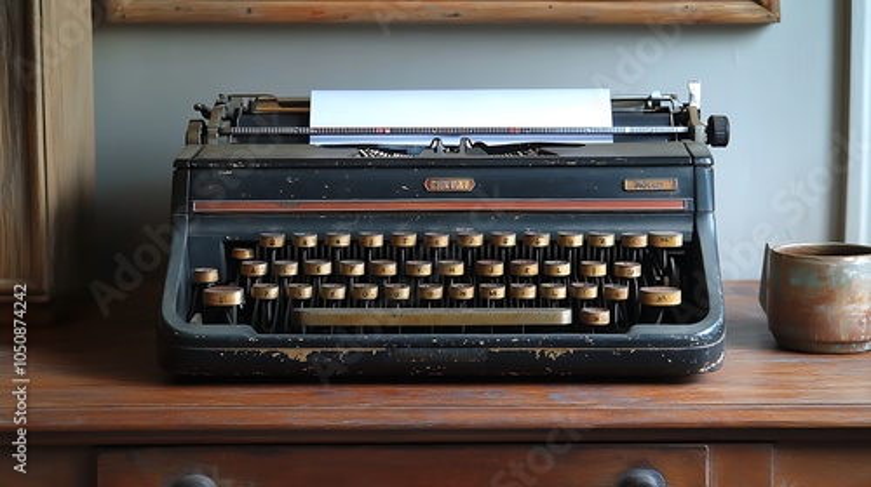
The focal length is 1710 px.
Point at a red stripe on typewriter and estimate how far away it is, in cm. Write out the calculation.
Location: (441, 204)
Edge pixels: (194, 207), (685, 204)
Size in pixels = √((685 − 194)² + (207 − 204)²) = 491 px
True size ≈ 32.9 cm
Distance = focal length × true size ÷ size in pixels = 1710 × 32.9 ÷ 491 = 114.6 cm
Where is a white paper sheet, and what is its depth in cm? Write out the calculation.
Location: (464, 113)
Edge pixels: (314, 113), (610, 110)
Size in pixels = √((610 − 314)² + (113 − 110)²) = 296 px
True size ≈ 21.5 cm
Distance = focal length × true size ÷ size in pixels = 1710 × 21.5 ÷ 296 = 124.2 cm
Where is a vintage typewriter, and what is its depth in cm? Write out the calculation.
Location: (441, 246)
Edge pixels: (175, 251), (713, 246)
Size in pixels = √((713 − 175)² + (251 − 246)²) = 538 px
True size ≈ 35.9 cm
Distance = focal length × true size ÷ size in pixels = 1710 × 35.9 ÷ 538 = 114.1 cm
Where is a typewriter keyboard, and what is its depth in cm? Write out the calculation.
Location: (445, 280)
Edge pixels: (190, 287), (681, 277)
Size in pixels = √((681 − 190)² + (287 − 277)²) = 491 px
True size ≈ 32.4 cm
Distance = focal length × true size ÷ size in pixels = 1710 × 32.4 ÷ 491 = 112.8 cm
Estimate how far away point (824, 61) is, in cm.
140.0
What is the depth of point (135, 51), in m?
1.39
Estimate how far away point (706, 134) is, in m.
1.22
